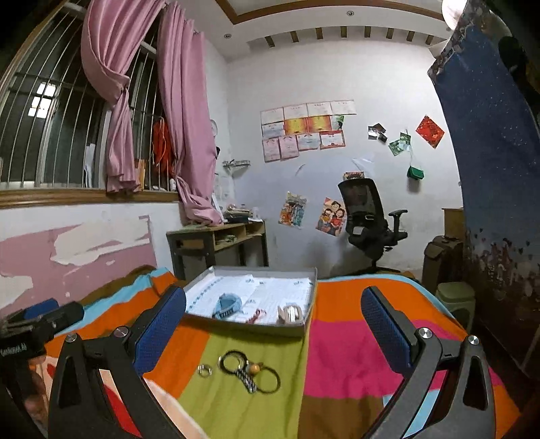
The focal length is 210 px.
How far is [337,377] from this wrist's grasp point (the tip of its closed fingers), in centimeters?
29.1

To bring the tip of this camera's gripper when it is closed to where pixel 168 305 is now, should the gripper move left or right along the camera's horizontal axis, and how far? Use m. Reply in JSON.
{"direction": "left", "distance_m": 0.051}

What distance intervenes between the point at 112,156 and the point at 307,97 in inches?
85.82

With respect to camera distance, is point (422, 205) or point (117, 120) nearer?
point (117, 120)

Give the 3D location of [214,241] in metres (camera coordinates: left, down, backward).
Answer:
(0.381, 0.094, -1.358)

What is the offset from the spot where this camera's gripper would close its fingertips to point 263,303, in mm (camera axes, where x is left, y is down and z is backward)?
(20, 144, -344)

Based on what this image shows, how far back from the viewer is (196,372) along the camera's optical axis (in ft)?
0.97

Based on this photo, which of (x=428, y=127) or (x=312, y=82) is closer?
(x=428, y=127)

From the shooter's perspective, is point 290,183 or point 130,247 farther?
point 290,183

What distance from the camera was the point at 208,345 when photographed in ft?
1.19

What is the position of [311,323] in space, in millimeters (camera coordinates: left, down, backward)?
(-82, 198, -392)

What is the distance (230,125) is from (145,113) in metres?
1.42

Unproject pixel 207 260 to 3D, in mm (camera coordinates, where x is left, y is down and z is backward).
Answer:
(412, 206, -1273)

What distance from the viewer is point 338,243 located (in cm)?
217.9

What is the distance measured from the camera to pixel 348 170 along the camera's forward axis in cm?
208.2

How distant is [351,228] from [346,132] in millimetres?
1113

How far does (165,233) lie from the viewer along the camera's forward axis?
1341mm

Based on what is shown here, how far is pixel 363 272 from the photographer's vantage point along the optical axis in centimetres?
189.1

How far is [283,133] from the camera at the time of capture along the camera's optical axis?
88.49 inches

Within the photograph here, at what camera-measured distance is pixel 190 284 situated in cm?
55.4

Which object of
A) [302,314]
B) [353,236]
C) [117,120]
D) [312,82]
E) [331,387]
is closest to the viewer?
[331,387]

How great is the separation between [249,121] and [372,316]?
2.67 metres

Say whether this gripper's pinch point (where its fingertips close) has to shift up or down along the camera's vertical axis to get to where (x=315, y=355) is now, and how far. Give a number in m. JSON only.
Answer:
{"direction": "down", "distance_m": 0.196}

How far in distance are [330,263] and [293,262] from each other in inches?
16.55

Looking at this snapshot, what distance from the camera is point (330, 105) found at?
2050 millimetres

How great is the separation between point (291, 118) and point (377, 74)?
4.345 ft

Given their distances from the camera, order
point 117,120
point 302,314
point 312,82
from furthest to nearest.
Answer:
point 312,82 → point 117,120 → point 302,314
